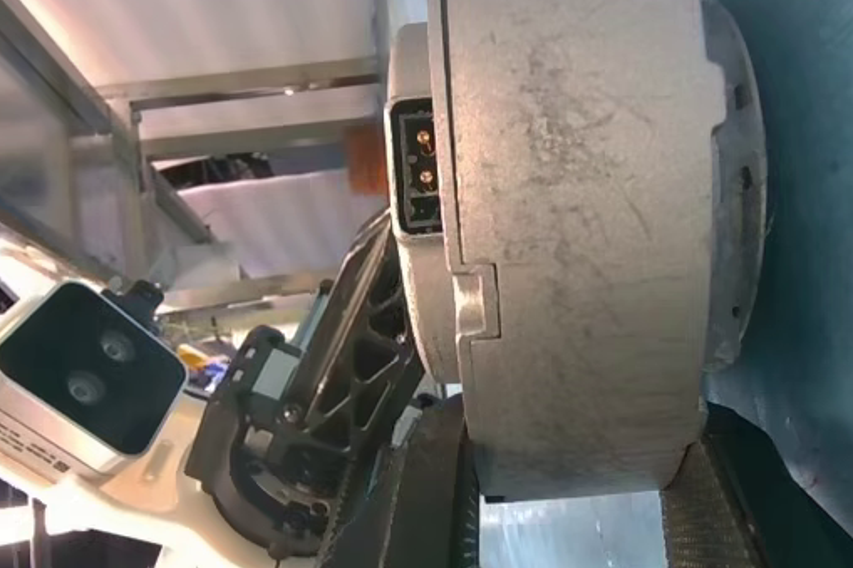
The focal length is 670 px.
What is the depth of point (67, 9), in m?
0.782
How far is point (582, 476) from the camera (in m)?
0.082
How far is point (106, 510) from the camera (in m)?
0.168
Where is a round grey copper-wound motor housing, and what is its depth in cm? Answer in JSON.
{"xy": [582, 265], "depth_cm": 6.8}
